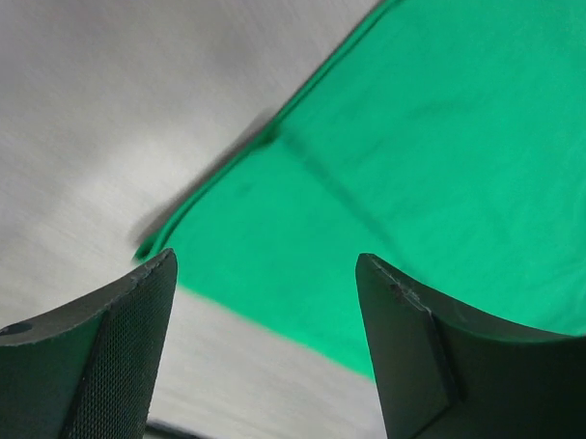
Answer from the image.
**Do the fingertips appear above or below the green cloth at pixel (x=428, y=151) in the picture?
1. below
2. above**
1

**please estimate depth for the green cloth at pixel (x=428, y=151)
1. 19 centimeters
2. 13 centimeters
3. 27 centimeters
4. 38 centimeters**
3

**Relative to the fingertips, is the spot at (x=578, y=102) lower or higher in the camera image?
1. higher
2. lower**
1

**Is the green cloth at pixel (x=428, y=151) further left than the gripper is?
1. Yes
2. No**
2

